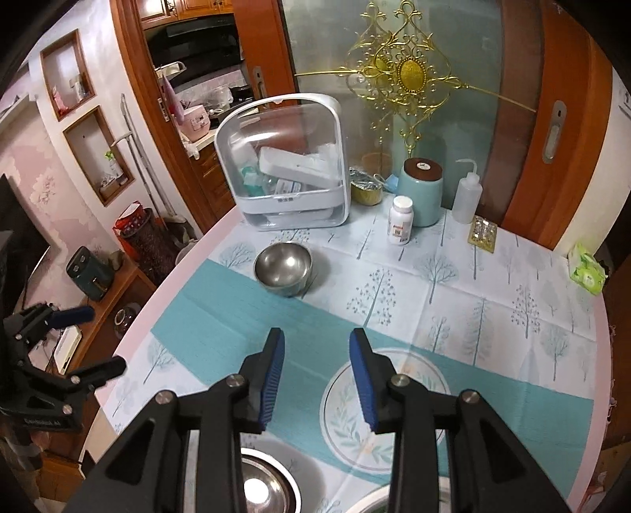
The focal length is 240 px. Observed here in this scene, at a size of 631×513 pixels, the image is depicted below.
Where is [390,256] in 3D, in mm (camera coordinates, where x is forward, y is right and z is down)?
(484, 154, -32)

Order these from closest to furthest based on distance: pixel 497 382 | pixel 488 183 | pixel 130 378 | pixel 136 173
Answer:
pixel 497 382 < pixel 130 378 < pixel 488 183 < pixel 136 173

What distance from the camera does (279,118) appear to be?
0.417 metres

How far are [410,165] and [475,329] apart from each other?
0.356 meters

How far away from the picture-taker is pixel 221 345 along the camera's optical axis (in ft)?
1.345

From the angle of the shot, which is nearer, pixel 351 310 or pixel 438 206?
pixel 351 310

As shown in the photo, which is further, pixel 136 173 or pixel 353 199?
pixel 136 173

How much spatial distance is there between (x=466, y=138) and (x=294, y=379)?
63.5 cm

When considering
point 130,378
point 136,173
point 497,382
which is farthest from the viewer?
point 136,173

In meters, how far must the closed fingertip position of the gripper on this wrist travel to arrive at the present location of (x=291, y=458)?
0.286

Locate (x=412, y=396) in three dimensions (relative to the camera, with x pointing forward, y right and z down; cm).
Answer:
(6.7, 3.2, 4.1)

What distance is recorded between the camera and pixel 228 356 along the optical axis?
1.297 feet

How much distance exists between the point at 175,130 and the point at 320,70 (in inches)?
34.55

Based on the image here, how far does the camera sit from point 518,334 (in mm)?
329

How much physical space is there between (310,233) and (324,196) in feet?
0.359

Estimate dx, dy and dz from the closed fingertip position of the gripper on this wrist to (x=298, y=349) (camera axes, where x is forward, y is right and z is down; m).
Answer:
(0.261, -0.031, 0.094)

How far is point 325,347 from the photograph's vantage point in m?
0.387

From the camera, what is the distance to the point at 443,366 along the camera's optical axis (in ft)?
1.094

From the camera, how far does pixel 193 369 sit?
0.384 meters

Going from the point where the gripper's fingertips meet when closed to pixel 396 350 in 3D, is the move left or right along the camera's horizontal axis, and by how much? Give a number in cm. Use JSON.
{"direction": "right", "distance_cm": 13.0}

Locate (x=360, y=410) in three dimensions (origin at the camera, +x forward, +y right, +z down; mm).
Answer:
(316, 66, 207)

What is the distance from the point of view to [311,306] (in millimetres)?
439

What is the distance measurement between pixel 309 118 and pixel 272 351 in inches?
18.31

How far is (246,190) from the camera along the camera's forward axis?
0.481m

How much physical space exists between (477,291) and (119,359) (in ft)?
1.784

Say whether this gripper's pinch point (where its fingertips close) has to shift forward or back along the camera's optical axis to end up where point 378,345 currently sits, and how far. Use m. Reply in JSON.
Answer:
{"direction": "forward", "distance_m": 0.247}
